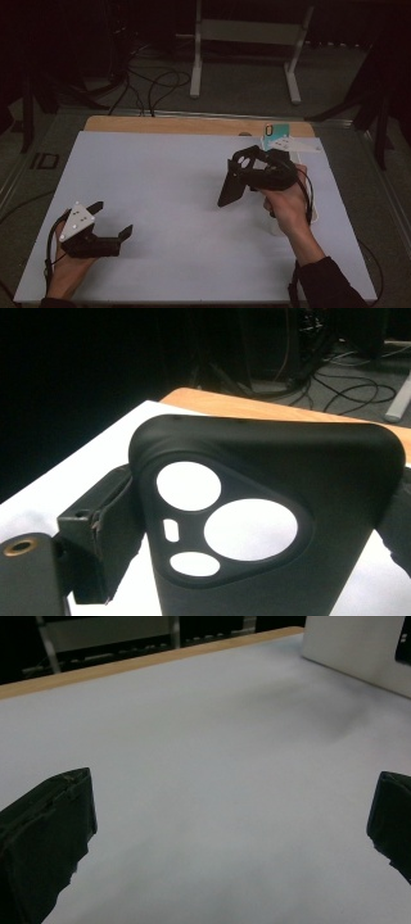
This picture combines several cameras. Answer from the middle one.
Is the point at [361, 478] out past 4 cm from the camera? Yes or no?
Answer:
Yes.
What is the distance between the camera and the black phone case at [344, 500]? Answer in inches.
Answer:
Around 3.0 in.
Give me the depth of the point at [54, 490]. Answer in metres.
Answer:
Around 0.466 m.
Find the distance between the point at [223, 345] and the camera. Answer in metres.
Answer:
Around 1.487 m.
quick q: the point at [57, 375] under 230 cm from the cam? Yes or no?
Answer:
Yes.
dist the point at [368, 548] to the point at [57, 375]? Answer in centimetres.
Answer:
Around 109.8 cm.
